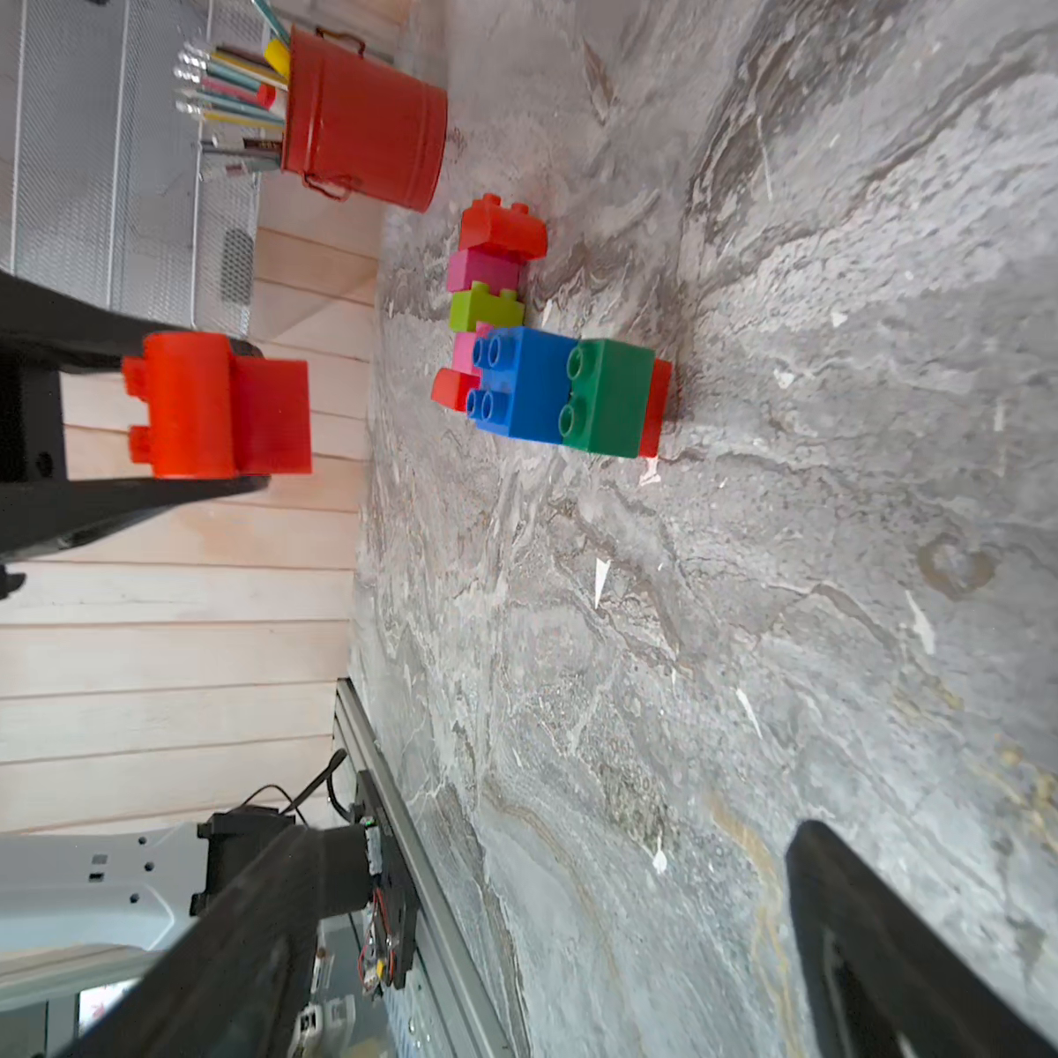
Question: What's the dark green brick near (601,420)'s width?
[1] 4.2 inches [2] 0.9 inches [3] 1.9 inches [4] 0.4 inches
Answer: 2

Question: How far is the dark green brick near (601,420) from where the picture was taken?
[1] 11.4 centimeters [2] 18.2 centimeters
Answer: 2

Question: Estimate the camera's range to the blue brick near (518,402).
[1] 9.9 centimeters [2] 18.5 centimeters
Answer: 2

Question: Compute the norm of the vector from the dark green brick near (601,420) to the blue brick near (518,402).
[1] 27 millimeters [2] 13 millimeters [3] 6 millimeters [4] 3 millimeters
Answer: 1

